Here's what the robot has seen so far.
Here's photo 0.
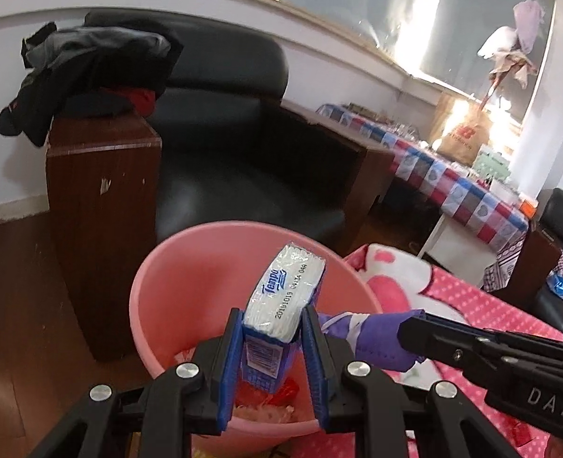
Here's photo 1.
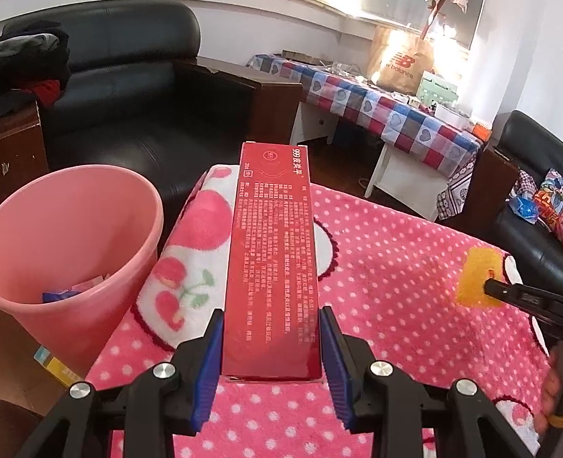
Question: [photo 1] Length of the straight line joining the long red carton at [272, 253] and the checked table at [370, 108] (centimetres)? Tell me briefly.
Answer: Estimated: 130.0 centimeters.

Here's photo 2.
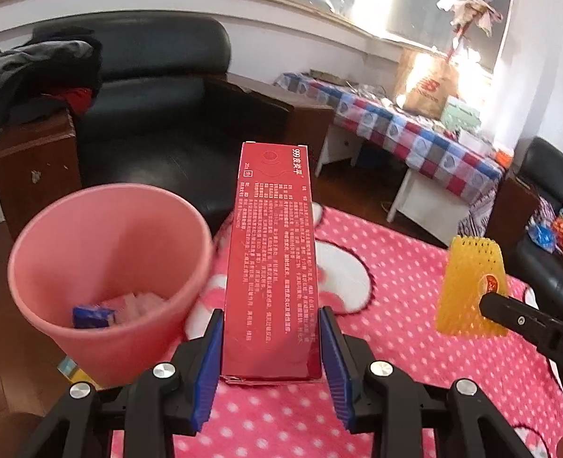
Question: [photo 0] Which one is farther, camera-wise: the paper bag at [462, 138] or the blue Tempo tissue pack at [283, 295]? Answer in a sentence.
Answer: The paper bag is deeper.

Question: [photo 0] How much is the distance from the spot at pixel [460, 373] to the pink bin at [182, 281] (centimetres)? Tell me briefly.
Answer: roughly 33.3 centimeters

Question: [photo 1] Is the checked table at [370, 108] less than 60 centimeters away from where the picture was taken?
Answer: No.

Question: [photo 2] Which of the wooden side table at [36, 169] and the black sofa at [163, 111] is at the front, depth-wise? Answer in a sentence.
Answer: Pretty sure it's the wooden side table.

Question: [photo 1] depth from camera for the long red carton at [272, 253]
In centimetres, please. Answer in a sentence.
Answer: It's 13.1 centimeters away.

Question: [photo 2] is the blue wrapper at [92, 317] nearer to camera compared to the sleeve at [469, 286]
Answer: No.

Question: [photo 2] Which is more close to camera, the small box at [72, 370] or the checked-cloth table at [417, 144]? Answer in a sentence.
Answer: It looks like the small box is nearer.

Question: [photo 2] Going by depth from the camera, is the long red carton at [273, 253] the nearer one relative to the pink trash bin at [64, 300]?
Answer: Yes.

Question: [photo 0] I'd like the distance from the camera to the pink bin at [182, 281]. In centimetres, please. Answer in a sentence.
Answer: I'd say 28.8 centimeters.

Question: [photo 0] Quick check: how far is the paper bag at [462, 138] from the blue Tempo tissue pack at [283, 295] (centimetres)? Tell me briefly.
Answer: 174.5 centimeters

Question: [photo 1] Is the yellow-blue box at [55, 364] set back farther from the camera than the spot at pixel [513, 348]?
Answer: Yes.

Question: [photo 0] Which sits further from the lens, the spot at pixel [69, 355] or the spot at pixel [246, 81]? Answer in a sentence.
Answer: That's the spot at pixel [246, 81].

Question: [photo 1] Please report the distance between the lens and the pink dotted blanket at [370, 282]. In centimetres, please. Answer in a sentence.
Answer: I'd say 30.6 centimeters.

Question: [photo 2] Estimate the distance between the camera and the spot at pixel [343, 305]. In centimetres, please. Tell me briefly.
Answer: 30.0 centimeters from the camera.

